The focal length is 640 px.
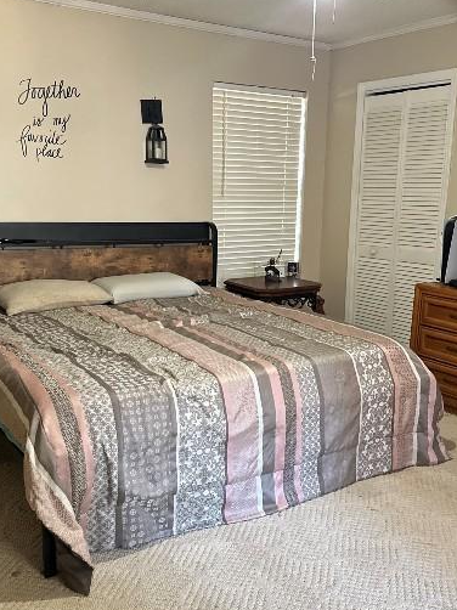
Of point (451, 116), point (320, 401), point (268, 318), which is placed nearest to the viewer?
point (320, 401)

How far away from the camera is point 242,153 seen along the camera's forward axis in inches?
193

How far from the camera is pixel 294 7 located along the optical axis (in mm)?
4101

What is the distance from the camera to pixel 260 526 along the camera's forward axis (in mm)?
2603

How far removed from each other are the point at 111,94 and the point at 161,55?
0.47 metres

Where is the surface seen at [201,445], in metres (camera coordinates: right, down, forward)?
(-0.10, 0.54, 2.48)

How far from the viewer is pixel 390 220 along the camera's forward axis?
482 cm

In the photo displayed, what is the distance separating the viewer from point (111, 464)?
228 cm

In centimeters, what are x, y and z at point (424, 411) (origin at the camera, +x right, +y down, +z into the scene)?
(96, 52, 311)

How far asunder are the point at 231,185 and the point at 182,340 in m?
2.17

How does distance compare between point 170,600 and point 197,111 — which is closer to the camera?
point 170,600

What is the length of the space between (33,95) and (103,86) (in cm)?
47

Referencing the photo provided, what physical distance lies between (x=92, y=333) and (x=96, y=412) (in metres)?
0.95

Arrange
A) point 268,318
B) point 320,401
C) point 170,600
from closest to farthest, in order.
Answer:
point 170,600, point 320,401, point 268,318

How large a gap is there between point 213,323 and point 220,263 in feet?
5.28

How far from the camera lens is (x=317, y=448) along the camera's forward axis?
279cm

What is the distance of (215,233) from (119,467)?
2763 mm

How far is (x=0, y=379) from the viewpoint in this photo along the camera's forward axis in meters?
2.54

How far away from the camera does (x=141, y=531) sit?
7.91 ft

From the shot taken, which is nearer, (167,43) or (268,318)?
(268,318)

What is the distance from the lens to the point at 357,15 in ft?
13.8

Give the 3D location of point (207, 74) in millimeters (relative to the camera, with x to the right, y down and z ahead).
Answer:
(-150, -1647, 4645)

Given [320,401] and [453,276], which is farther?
[453,276]
